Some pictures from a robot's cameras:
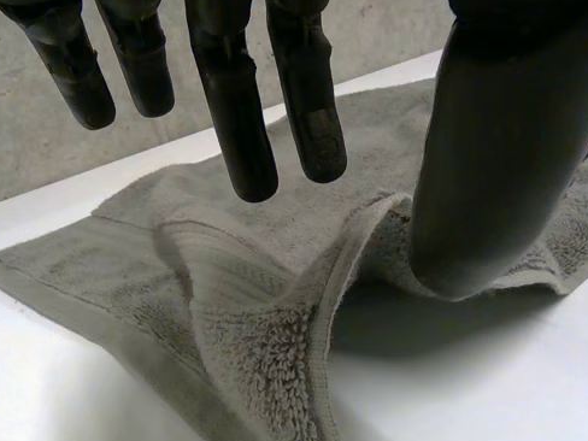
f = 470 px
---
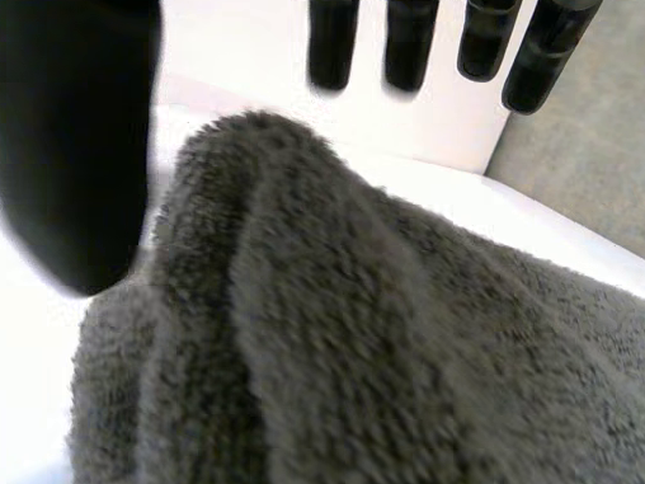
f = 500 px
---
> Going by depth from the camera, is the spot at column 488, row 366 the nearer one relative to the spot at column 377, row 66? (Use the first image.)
yes
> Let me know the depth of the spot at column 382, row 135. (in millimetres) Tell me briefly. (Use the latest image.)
I'd estimate 735 millimetres.
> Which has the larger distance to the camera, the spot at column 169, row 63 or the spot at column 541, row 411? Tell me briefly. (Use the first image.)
That would be the spot at column 169, row 63.
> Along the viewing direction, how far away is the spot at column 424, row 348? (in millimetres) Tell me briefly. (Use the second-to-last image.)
I'd say 200 millimetres.
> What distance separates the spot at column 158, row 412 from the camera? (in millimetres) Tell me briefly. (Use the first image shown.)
The camera is 198 millimetres from the spot at column 158, row 412.
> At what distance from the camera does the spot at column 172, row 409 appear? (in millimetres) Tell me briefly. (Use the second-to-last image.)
Somewhere near 198 millimetres.
